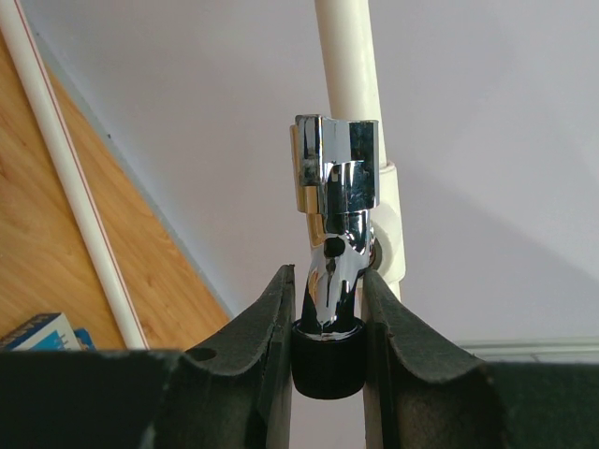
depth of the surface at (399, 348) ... 3.0 in
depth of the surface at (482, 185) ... 22.9 in
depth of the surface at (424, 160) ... 22.3 in
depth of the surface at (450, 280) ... 29.2 in
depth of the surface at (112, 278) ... 21.0 in
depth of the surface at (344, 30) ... 7.4 in
